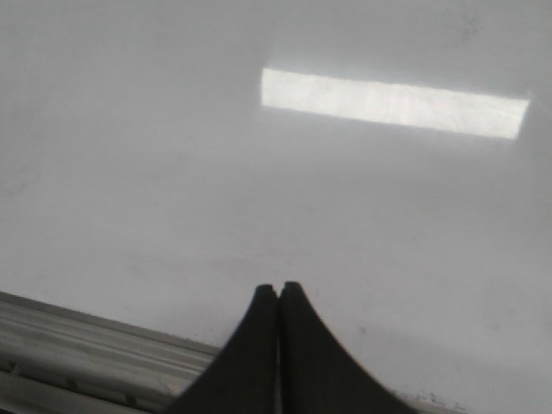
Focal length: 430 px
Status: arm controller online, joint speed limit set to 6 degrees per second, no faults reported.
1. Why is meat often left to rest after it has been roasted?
Resting allows the juices to redistribute, so the meat stays moist when it is carved.
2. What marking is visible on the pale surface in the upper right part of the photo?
A bright rectangular light reflection
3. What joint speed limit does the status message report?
The reported joint speed limit is 6 degrees per second.
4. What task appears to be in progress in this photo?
No specific task is evident, as the gripper is simply positioned over a pale, smooth surface.
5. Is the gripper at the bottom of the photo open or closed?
The gripper appears to be closed or nearly closed, with its dark fingers side by side.
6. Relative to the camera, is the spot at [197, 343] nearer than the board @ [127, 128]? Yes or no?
Yes.
